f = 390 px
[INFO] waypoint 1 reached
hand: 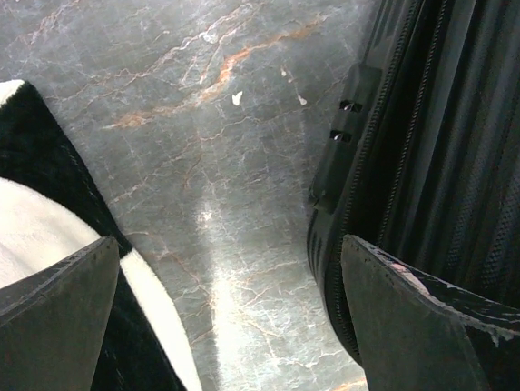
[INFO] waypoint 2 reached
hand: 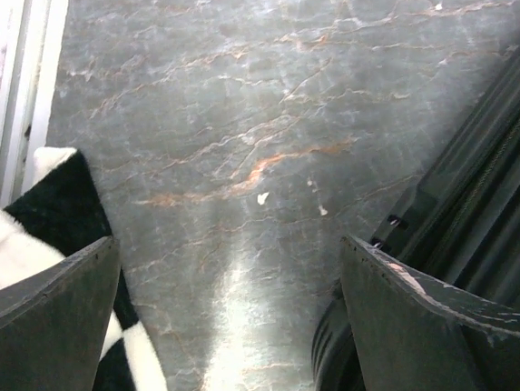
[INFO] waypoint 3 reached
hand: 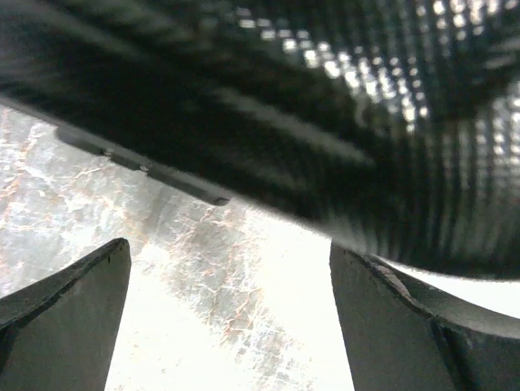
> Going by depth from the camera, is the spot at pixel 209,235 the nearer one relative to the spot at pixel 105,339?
No
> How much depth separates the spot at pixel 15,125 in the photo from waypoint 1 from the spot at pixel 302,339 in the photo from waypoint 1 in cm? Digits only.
5.0
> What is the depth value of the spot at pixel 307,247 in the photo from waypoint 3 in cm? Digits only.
26.3
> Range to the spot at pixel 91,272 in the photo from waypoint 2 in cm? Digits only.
11.5
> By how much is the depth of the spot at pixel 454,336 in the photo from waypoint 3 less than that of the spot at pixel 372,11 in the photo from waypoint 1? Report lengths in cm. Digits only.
22.2
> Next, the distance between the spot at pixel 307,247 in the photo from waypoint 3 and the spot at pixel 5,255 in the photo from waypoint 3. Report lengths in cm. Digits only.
19.6
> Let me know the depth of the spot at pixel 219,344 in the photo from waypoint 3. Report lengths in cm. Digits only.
26.5
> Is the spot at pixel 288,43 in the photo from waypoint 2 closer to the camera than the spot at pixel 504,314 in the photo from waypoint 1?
No
